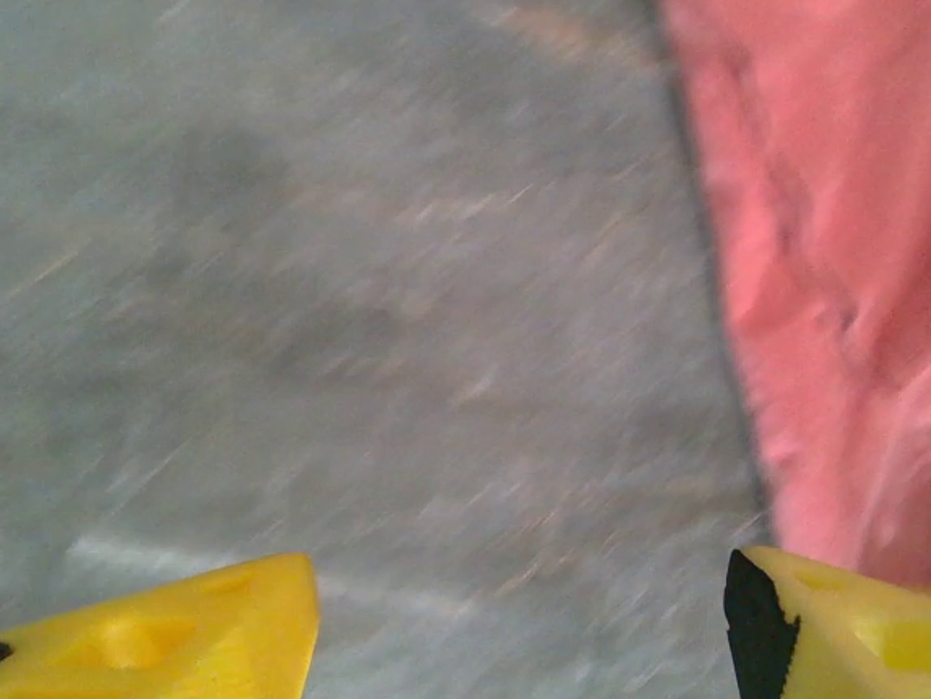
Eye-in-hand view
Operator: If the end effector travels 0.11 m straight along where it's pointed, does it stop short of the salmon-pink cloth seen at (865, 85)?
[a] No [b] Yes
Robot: [b]
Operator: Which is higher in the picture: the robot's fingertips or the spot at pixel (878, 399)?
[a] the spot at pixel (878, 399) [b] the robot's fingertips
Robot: [a]
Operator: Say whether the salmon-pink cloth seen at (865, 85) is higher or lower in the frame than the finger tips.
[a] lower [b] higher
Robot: [b]
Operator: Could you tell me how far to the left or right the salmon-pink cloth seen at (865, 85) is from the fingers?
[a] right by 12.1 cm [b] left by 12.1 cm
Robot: [a]
